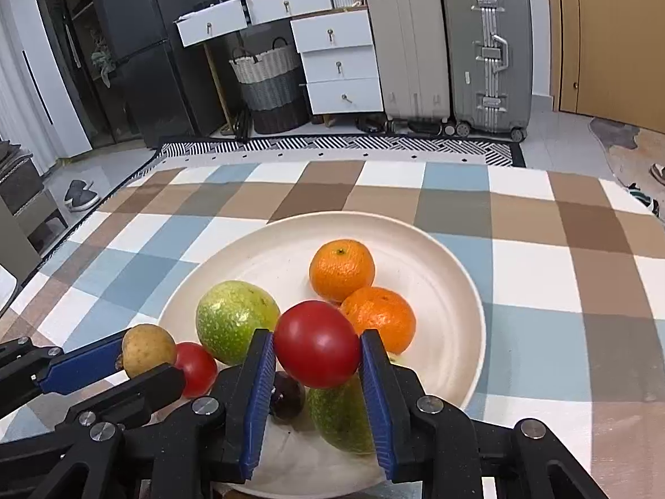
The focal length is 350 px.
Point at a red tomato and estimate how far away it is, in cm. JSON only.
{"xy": [316, 342], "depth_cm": 11.0}
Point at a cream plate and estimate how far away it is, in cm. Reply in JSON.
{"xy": [300, 468], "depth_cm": 14.7}
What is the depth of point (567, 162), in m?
1.080
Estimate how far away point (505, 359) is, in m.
0.170
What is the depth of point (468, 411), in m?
0.154
